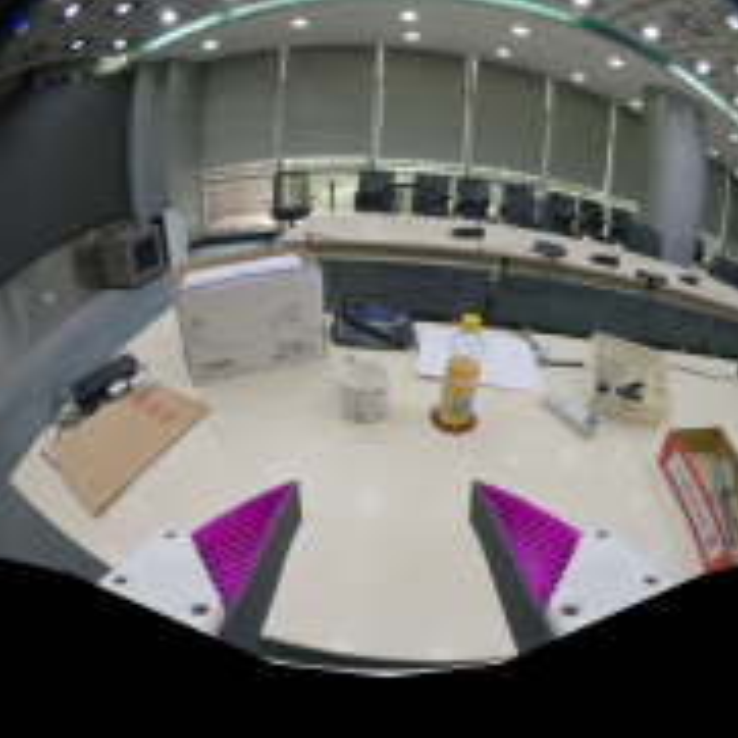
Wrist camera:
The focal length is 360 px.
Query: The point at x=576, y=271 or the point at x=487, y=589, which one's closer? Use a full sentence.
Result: When the point at x=487, y=589 and the point at x=576, y=271 are compared by distance to the camera, the closer is the point at x=487, y=589.
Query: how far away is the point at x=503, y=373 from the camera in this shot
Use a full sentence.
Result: The z-distance from the camera to the point at x=503, y=373 is 781 millimetres.
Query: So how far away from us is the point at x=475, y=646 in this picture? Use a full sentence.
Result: Along the camera's viewing axis, the point at x=475, y=646 is 310 millimetres out.
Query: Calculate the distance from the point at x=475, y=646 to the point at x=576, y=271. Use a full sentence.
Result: The distance separating the point at x=475, y=646 and the point at x=576, y=271 is roughly 1980 millimetres.
